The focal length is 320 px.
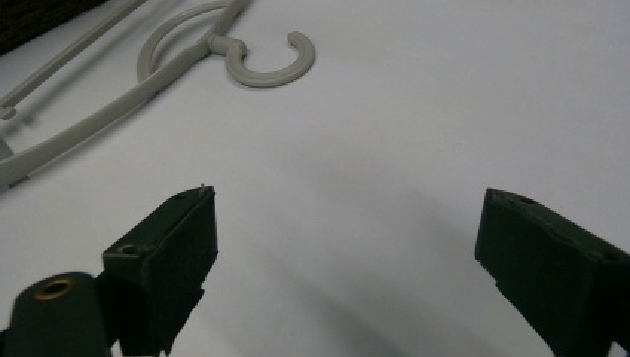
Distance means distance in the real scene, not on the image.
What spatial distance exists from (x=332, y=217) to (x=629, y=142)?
0.499 ft

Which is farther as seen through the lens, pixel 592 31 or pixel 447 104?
pixel 592 31

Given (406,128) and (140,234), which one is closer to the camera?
(140,234)

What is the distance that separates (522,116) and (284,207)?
14.0 centimetres

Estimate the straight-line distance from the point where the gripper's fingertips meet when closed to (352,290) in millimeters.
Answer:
46

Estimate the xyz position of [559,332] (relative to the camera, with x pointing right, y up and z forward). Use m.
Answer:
(0.050, -0.031, 0.065)

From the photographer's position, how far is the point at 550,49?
0.683 feet

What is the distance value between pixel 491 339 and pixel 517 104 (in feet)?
0.43

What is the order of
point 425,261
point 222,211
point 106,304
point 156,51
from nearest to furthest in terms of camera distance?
point 106,304, point 425,261, point 222,211, point 156,51

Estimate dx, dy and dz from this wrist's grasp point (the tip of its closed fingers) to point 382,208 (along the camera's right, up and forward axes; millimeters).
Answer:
(24, -8, 43)

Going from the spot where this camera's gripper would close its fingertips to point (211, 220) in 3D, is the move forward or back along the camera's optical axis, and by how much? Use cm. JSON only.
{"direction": "back", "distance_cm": 2.2}

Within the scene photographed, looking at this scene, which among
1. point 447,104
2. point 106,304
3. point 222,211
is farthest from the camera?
point 447,104

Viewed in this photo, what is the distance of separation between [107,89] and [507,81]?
28.0 centimetres

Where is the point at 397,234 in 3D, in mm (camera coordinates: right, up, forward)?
(38, -25, 147)

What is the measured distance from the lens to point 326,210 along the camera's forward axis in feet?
0.52

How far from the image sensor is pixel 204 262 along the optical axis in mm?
85

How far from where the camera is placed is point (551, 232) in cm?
6.7

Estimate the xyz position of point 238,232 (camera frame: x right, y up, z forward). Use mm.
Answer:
(-37, -27, 158)

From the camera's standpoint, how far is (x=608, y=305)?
0.06 meters

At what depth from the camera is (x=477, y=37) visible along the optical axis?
0.23 m

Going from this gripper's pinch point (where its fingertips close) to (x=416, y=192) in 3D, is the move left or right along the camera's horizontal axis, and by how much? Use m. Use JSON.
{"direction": "right", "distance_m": 0.041}

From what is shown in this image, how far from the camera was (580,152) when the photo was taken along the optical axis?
159 mm

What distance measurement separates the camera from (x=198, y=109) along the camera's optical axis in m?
0.22

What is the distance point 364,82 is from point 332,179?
80mm

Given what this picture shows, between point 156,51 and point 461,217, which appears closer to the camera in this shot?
point 461,217

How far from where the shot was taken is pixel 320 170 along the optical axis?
0.571 feet
